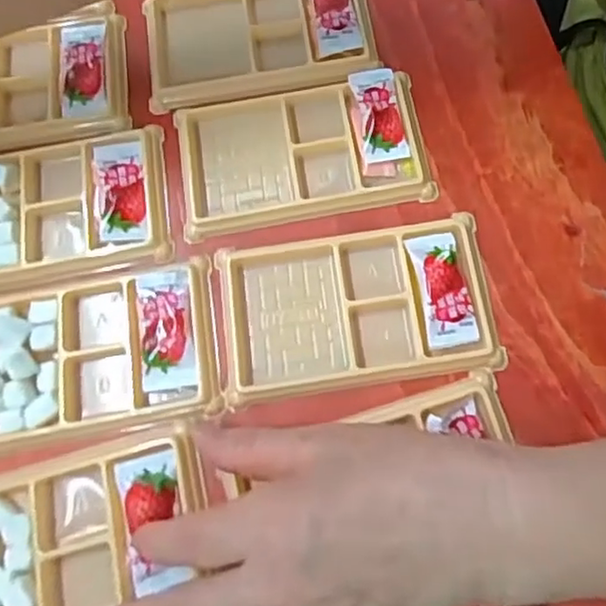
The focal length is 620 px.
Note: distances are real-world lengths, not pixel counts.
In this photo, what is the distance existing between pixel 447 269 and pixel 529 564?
128 mm

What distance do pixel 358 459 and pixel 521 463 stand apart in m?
0.065

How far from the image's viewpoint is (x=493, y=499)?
0.259 meters

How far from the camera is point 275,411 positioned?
33.1 centimetres

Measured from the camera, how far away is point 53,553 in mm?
321

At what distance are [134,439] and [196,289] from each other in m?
0.075

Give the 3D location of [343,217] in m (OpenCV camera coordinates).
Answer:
(0.023, -0.049, 0.342)

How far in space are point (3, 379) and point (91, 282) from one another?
5.9cm

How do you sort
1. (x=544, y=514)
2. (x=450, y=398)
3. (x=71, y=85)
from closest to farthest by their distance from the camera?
1. (x=544, y=514)
2. (x=450, y=398)
3. (x=71, y=85)

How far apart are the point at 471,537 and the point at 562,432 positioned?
0.094 metres

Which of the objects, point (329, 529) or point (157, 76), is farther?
point (157, 76)

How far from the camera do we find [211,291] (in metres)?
0.340

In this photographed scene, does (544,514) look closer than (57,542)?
Yes

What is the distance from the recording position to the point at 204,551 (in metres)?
0.281

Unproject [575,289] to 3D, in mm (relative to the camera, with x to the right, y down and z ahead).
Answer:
(144, -10, 328)

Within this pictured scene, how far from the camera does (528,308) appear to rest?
0.329 meters

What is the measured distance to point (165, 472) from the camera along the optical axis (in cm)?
32.1

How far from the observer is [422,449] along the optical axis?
0.271m

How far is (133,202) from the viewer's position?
1.127ft

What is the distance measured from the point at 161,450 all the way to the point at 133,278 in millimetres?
84

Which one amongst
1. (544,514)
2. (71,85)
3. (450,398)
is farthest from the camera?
(71,85)

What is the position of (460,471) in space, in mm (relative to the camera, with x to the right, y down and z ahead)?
(63, 62, 262)

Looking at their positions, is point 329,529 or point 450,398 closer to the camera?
point 329,529
